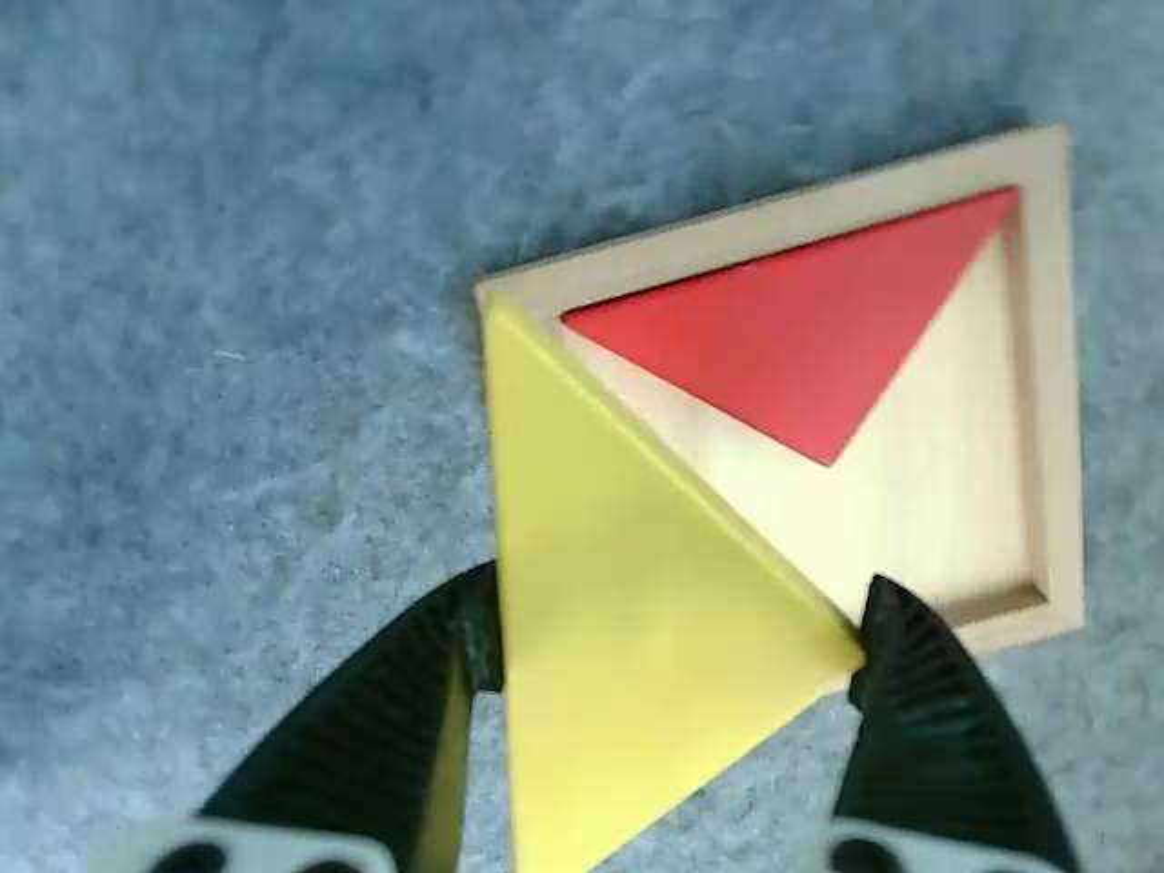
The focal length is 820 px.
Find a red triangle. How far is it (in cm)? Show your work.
Pixel: (801, 348)
Opposite edges: (788, 249), (844, 446)
Size in the image = sqrt((844 - 788)^2 + (446 - 249)^2) = 205 px
Actual size ≈ 4.5 cm
Distance from the camera = focal length * actual size / size in the image = 820 * 4.5 / 205 = 18.0 cm
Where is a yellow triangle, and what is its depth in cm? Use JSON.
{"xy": [619, 621], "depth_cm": 11.1}
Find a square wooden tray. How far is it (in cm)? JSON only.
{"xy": [1053, 364], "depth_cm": 17.9}
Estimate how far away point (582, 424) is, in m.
0.10
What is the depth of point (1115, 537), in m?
0.21
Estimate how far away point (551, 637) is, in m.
0.11
